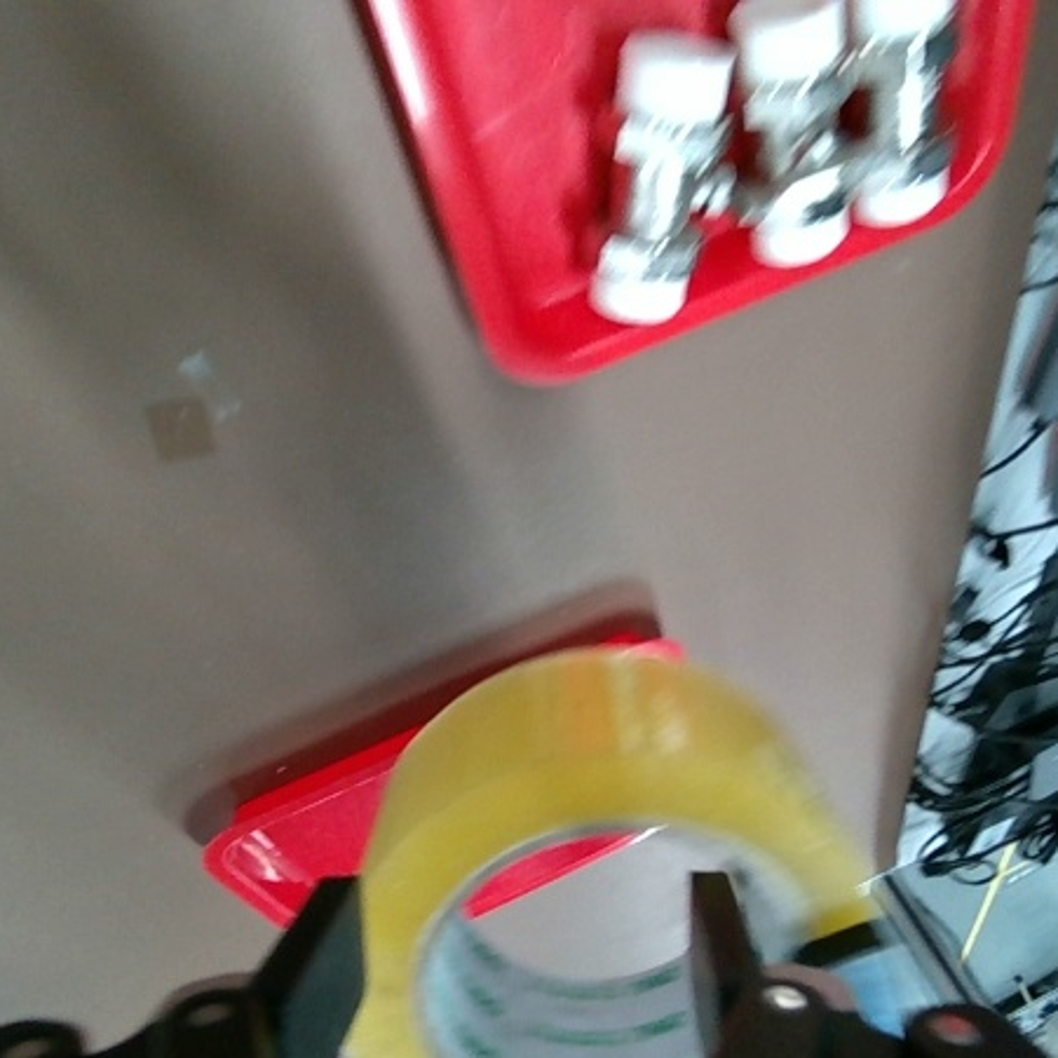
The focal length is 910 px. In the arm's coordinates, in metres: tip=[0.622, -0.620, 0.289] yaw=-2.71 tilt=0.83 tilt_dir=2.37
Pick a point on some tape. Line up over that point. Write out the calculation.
Tape: at (573, 744)
Where the gripper would land: (502, 849)
Offset right in the picture ≈ 0.018 m
Offset up in the picture ≈ 0.014 m
Picture right, in the arm's axes = (cos(yaw), sin(yaw)) = (cos(-2.71), sin(-2.71)) = (-0.908, -0.418)
Picture up, in the arm's axes = (-sin(yaw), cos(yaw)) = (0.418, -0.908)
Move = offset right · picture right + offset up · picture up = 0.018 · (-0.908, -0.418) + 0.014 · (0.418, -0.908) = (-0.010, -0.020) m
Target = tip + move = (0.622, -0.620) + (-0.010, -0.020) = (0.612, -0.640) m
Distance to move = √((-0.010)² + (-0.020)²) = 0.022 m
Lined up before moving (within 0.02 m)? 0.022 ≥ 0.02, so no
